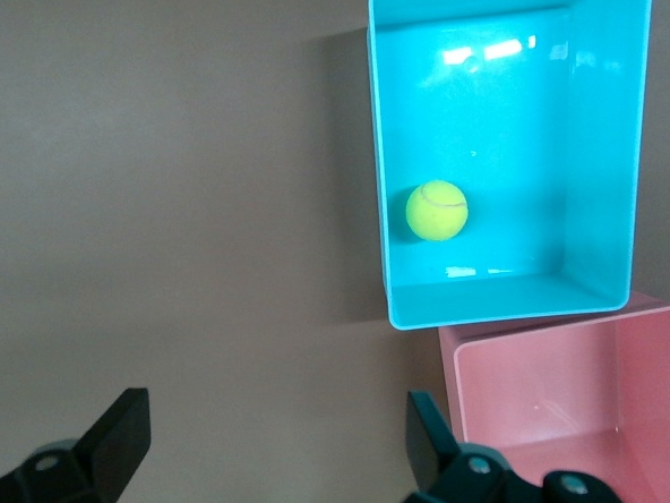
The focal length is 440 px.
Operator: My hand camera: how far up or down to the tennis ball from my aim?
Robot: Should be 56mm up.
